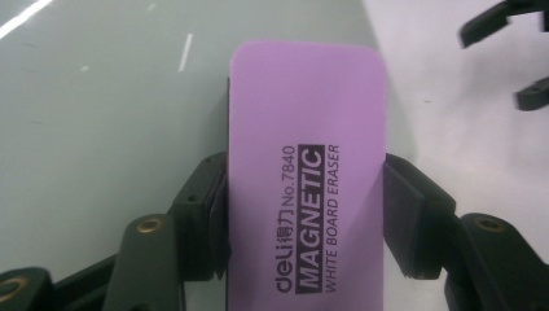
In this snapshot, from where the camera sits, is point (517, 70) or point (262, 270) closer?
point (262, 270)

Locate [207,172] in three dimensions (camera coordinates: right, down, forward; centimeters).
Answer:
(-1.9, 0.5, 8.1)

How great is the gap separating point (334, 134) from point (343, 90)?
1.3cm

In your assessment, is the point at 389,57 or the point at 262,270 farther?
the point at 389,57

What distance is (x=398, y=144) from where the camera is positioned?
0.28 meters

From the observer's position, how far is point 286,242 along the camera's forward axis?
7.7cm

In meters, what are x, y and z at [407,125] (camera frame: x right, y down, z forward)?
(0.140, -0.031, 0.293)

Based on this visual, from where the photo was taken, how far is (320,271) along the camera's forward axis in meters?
0.08

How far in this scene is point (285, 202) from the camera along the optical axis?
77mm

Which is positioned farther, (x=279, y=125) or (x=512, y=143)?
(x=512, y=143)

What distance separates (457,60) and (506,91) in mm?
66

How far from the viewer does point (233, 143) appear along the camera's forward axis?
7.6 centimetres

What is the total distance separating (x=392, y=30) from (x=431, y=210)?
0.40 metres

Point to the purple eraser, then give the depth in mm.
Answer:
[304, 180], 77 mm

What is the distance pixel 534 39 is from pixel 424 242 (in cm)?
40.2

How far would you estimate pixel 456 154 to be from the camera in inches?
10.25

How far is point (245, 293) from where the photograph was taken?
7.6 centimetres

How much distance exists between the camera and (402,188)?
0.241 ft
